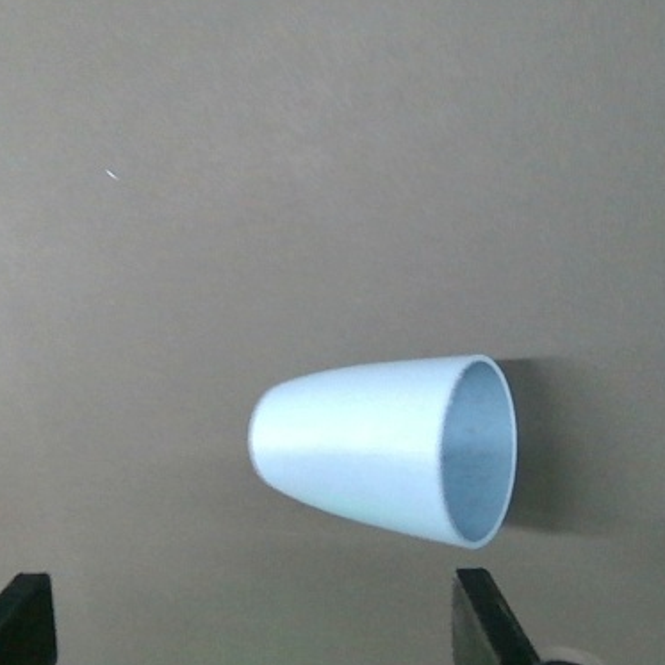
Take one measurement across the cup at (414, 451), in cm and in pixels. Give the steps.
Real span ≈ 11.8 cm
Endpoints: (250, 451), (516, 451)
Span in the image = 516 − 250 = 266 px
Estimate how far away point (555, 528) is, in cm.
30.9
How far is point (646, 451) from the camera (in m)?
0.281
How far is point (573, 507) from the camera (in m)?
0.302
